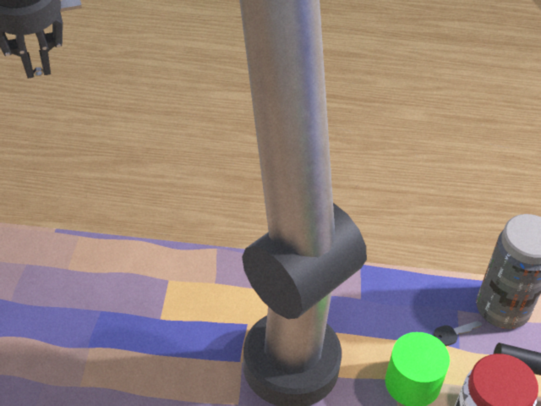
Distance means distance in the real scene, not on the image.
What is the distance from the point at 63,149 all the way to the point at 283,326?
123.8cm

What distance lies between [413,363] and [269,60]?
39.0 cm

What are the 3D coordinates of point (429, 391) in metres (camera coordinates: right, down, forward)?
(0.156, 0.184, 0.972)

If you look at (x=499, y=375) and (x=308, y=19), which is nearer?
(x=308, y=19)

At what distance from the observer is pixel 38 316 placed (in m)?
1.04

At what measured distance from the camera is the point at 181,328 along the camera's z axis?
1039 millimetres

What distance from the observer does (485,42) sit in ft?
7.70

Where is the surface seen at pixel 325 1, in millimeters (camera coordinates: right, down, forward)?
(133, -491, 2417)

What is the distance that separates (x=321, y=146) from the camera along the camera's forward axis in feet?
2.54

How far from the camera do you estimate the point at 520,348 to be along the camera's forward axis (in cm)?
96.0

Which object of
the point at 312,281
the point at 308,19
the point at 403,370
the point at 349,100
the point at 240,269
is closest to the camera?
the point at 308,19

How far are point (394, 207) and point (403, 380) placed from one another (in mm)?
1047

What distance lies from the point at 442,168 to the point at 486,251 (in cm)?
22.5

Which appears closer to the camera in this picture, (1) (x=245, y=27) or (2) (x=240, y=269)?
(1) (x=245, y=27)

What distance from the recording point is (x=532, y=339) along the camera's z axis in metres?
1.05

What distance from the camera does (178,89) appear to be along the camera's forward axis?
2.19m

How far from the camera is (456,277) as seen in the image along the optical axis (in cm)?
110.2
